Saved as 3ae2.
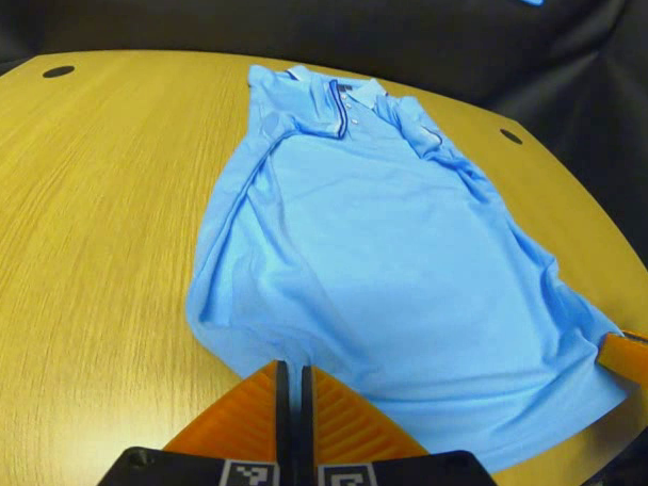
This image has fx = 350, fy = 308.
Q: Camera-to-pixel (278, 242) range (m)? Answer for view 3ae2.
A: 0.227 m
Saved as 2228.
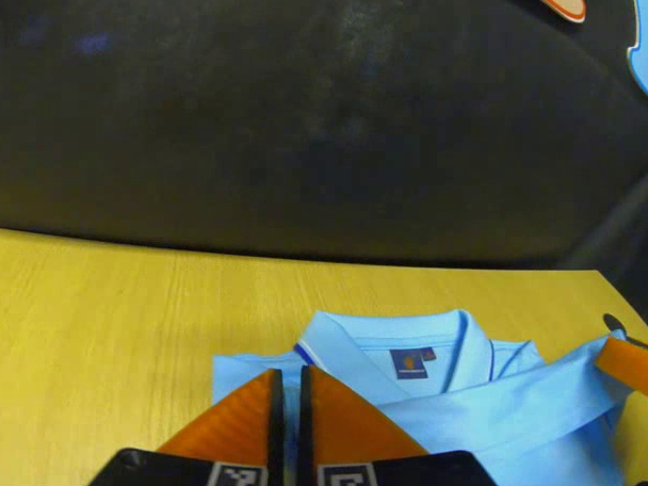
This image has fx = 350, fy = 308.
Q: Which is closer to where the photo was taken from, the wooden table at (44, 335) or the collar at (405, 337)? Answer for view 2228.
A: the wooden table
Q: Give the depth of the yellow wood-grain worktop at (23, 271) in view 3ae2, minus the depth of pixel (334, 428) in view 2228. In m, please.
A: 0.058 m
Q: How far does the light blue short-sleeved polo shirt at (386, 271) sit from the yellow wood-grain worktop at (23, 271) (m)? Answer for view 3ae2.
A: 0.244 m
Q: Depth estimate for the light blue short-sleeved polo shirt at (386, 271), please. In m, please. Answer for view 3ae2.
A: 0.234 m
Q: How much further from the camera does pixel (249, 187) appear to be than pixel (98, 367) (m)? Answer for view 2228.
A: 0.084 m
